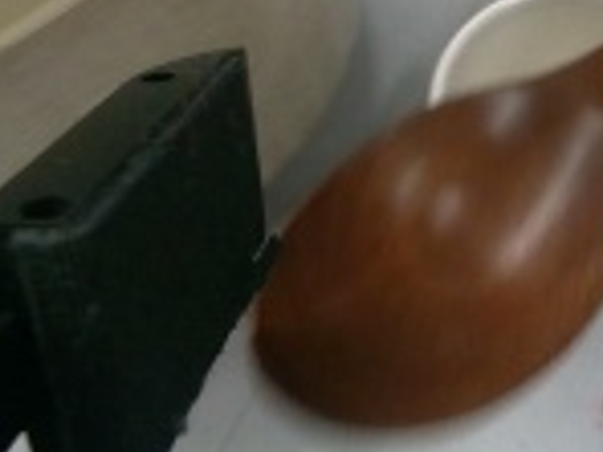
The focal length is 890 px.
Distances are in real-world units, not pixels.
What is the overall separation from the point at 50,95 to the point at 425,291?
11.4 centimetres

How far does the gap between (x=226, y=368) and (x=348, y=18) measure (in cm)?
11.0

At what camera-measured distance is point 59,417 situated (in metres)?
0.085

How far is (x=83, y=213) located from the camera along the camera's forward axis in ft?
0.261

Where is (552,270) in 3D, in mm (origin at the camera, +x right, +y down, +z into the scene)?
(31, 6, 107)

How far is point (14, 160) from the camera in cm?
20.8

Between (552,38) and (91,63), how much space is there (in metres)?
0.106

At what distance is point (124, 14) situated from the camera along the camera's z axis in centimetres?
18.8

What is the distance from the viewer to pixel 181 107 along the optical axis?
95mm

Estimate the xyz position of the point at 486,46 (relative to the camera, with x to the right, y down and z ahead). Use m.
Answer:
(0.045, -0.044, 0.213)

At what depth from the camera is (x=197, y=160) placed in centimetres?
9.7

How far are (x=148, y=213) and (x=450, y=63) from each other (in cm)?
13.6

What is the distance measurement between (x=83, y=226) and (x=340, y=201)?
42 millimetres

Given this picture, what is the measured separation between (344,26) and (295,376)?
174 mm

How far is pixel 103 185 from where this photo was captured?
0.273 ft

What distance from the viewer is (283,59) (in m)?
0.238

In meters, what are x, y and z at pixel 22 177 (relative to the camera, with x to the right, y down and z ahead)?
(-0.024, -0.004, 0.086)

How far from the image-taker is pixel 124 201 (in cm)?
8.4
